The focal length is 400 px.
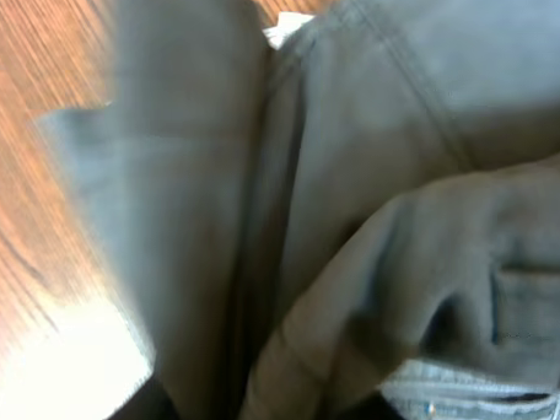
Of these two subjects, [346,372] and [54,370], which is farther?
[54,370]

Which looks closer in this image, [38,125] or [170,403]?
[170,403]

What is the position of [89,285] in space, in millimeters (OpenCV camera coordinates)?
(-138, 54, 280)

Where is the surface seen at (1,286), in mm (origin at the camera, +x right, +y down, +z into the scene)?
(-207, 57, 285)

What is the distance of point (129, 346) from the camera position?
0.281 m

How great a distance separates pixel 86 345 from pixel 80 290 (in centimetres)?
4.1

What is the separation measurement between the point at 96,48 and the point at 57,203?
4.45 inches

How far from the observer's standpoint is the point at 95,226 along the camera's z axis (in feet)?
0.911

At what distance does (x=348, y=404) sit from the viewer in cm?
6.4

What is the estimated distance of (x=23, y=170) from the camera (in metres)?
0.280

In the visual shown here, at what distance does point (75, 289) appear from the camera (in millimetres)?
281

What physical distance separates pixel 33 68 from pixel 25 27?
30 mm

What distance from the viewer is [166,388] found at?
65mm

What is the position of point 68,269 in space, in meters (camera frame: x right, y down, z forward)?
(-0.154, 0.043, 0.281)

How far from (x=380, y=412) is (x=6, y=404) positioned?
337 millimetres

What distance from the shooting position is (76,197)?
27.8cm

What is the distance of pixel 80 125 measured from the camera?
27.2 cm

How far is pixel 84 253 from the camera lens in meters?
0.280

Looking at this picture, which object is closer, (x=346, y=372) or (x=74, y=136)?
(x=346, y=372)

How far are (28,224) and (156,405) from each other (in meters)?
0.276

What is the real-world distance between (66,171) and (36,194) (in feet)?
0.098
